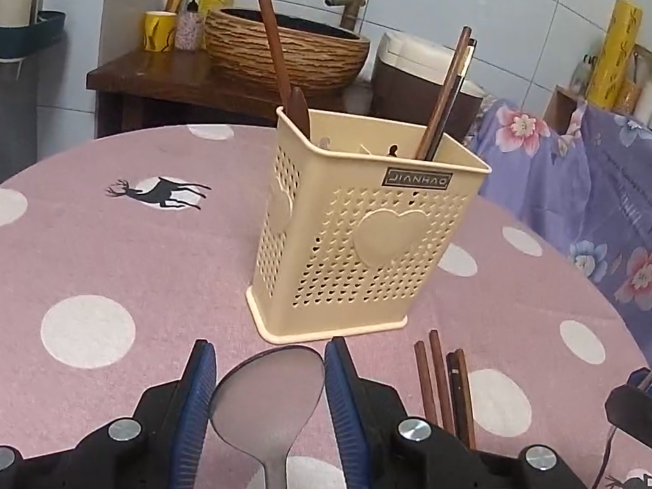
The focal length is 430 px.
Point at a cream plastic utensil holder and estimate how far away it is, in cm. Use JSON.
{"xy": [356, 228], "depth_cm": 25.6}
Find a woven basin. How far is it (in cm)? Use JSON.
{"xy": [325, 59], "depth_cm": 79.5}
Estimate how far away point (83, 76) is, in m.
0.848
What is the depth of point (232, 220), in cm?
42.7
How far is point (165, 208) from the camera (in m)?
0.421
